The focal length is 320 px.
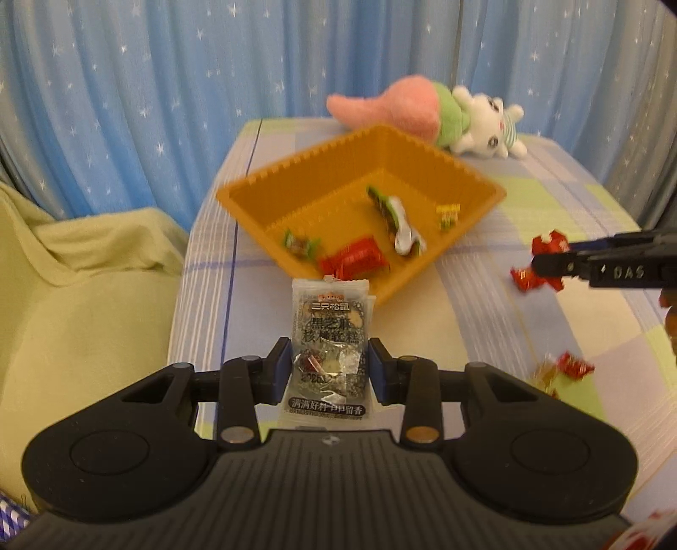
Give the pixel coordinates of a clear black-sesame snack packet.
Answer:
(330, 334)

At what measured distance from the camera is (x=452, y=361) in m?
0.264

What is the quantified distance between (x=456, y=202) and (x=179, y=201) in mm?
738

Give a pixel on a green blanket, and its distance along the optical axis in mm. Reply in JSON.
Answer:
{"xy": [85, 296], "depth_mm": 713}

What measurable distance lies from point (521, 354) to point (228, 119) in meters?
0.752

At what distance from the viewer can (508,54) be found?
572mm

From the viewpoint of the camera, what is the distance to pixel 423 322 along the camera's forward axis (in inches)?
11.53

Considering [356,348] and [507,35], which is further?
[507,35]

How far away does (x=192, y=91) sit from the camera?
2.003 ft

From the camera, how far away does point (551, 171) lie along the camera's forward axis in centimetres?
52.2

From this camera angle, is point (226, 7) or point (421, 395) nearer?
point (421, 395)

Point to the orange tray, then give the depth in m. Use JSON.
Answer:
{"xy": [381, 140], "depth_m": 0.428}

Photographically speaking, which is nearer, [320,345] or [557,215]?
[320,345]

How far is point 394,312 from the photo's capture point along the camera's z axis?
0.990 ft

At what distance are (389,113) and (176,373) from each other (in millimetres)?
501

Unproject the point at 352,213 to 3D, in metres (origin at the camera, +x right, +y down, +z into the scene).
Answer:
(0.027, -0.068, 0.394)

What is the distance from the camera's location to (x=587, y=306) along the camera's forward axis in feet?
0.978

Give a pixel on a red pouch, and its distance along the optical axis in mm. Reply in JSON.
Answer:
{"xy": [353, 262], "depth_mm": 304}

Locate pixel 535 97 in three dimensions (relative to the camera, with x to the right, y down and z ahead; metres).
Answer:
(0.546, -0.456, 0.621)

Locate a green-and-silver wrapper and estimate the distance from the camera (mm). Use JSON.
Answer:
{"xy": [398, 220], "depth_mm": 348}

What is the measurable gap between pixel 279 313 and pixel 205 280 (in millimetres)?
96

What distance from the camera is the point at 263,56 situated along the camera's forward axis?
0.566 m
